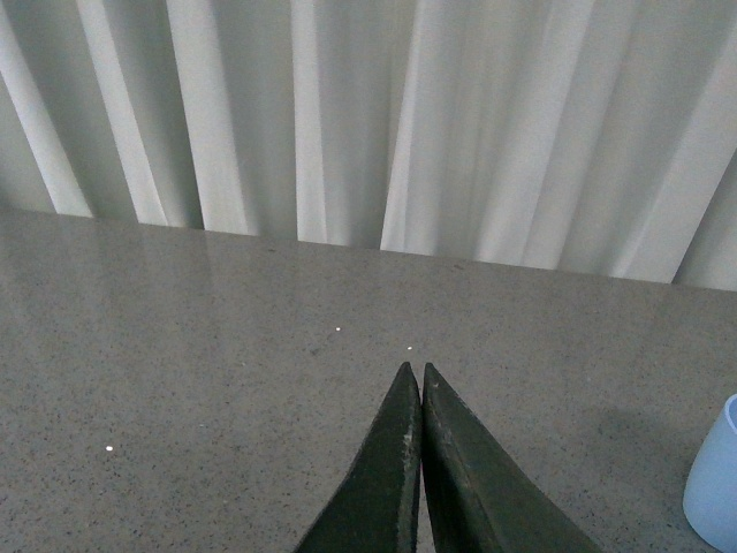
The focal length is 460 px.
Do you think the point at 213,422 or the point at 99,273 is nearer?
the point at 213,422

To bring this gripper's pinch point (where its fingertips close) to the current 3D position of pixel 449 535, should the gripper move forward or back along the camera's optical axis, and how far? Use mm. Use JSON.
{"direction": "back", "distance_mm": 27}

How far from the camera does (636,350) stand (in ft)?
1.712

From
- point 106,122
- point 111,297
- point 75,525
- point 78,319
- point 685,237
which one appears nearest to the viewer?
point 75,525

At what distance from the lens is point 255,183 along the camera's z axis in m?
0.687

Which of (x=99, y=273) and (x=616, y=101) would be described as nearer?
(x=616, y=101)

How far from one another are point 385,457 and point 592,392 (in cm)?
46.0

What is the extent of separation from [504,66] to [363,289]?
324 millimetres

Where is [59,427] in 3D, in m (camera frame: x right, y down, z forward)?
(-0.268, 0.125, 0.395)

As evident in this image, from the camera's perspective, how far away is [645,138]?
56.6 centimetres

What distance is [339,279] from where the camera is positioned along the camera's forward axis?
0.628 metres

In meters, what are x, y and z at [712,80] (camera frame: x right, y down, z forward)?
(0.380, -0.224, 0.503)

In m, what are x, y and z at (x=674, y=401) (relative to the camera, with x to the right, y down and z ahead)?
(0.307, 0.118, 0.456)

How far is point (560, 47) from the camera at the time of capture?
501mm

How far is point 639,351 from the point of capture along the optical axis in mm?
520

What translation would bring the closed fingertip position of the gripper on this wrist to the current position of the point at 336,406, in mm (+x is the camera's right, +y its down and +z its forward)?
(-38, 94, 330)

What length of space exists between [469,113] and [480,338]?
0.288 m

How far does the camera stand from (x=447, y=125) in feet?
1.916

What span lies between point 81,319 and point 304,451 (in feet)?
1.073

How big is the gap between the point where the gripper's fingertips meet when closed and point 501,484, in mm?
39

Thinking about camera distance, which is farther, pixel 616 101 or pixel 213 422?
pixel 616 101

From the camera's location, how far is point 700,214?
594mm

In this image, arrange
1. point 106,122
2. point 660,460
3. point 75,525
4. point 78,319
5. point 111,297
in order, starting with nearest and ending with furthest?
point 75,525
point 660,460
point 78,319
point 111,297
point 106,122

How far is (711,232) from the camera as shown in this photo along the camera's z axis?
623 millimetres

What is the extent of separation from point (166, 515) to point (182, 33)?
0.534 meters

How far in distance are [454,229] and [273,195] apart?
281 millimetres

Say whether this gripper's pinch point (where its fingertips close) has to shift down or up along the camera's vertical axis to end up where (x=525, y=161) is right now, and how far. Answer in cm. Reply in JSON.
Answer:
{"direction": "up", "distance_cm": 17.7}
